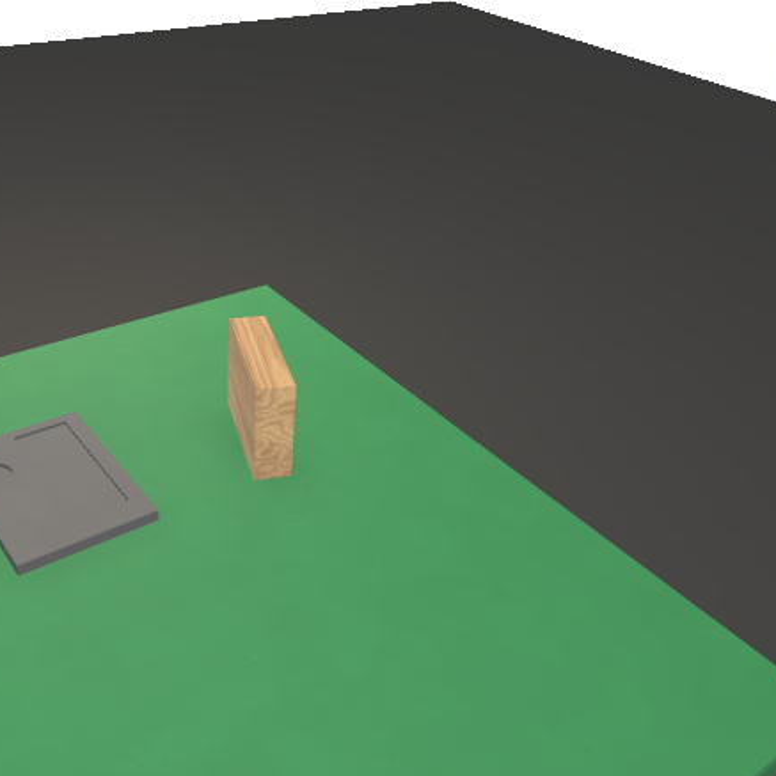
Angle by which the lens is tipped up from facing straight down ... 57°
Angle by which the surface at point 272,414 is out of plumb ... 0°
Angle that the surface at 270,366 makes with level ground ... 0°
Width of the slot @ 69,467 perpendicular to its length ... 5 centimeters
